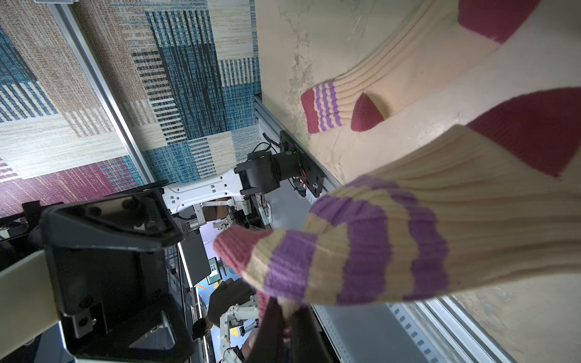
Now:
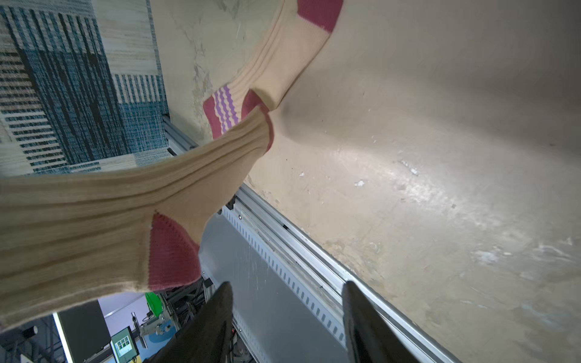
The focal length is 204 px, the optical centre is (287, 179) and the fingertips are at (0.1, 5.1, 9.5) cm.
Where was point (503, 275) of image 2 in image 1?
out of view
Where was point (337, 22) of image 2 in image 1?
[515, 32]
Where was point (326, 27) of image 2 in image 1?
[499, 38]
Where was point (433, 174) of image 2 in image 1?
out of view
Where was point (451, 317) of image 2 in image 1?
out of view
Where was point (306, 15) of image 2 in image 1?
[471, 25]
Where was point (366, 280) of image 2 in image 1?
[479, 319]
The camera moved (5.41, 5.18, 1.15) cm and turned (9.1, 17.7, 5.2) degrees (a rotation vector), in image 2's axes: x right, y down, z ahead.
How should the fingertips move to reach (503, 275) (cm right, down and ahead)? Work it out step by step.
Same point in image 1: out of view, so can't triangulate
Estimated depth ~ 14.9 cm
Right of the camera ~ 15.9 cm
Down from the camera ~ 6.5 cm
Offset = (right, down, depth) - fingertips = (15.9, 6.5, 14.9) - (0.1, 5.1, 9.5) = (15.8, 1.4, 5.4) cm
Between the fingers? no
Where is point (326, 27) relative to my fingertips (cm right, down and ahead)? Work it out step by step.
Same point in image 1: (499, 38)
Lens distortion: small
Corrected for the turn = (499, 38) rotated by (-9.1, -17.7, -5.2) degrees = (379, 92)
Disparity in y = 92 - 27 = 65 px
Pixels from centre = 92 - 179 = -87 px
Depth = (focal length * move down - pixels from centre * move ahead) / disparity = (204 * 5.18 - (-87) * 1.15) / 65 = (1056.72 - (-100.05)) / 65 = 1156.77 / 65 = 17.8 cm
Right of the camera ~ 3.5 cm
Down from the camera ~ -12.4 cm
Offset = (right, down, depth) - fingertips = (3.5, -12.4, 17.8) - (0.1, 5.1, 9.5) = (3.4, -17.5, 8.3) cm
Between the fingers? no
